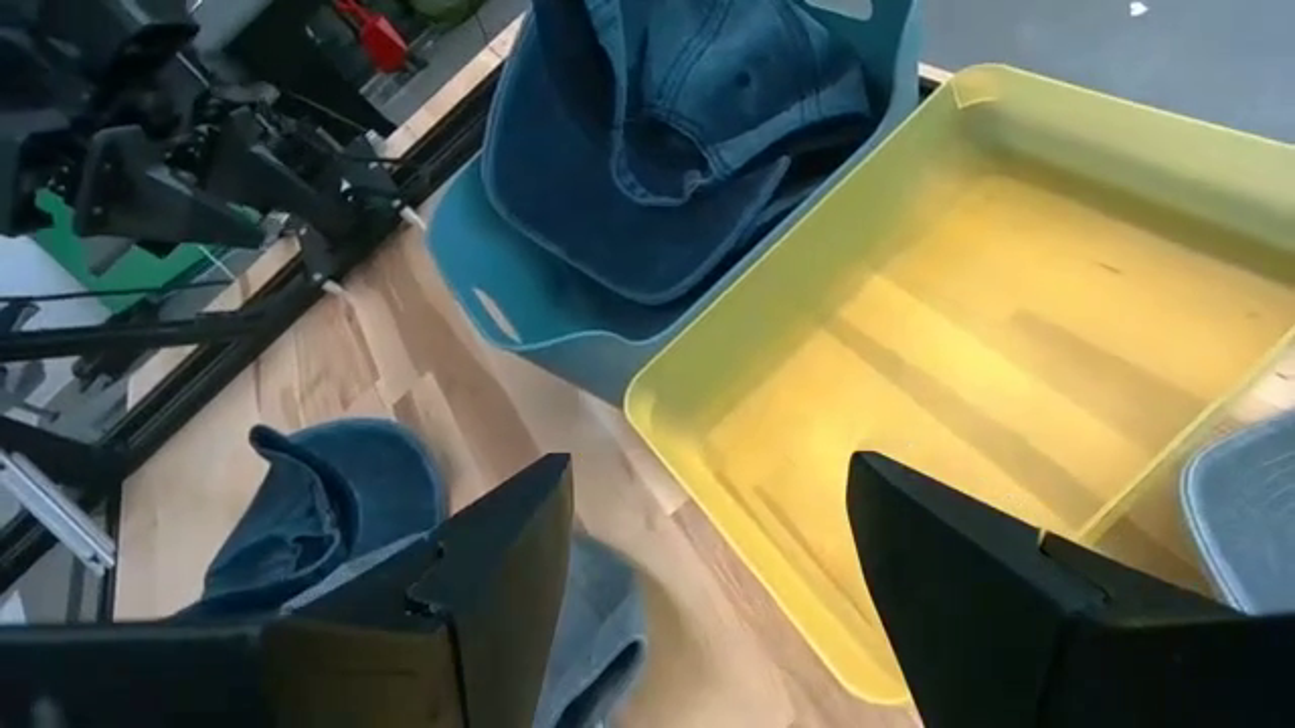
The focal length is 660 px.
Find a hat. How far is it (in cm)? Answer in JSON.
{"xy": [668, 98], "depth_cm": 38.2}
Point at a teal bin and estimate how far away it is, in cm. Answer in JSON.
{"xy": [547, 314], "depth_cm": 44.8}
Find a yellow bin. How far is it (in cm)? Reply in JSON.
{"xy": [1008, 322], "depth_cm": 32.2}
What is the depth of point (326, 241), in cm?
66.7
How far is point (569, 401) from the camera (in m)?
0.437
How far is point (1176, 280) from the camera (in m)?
0.292
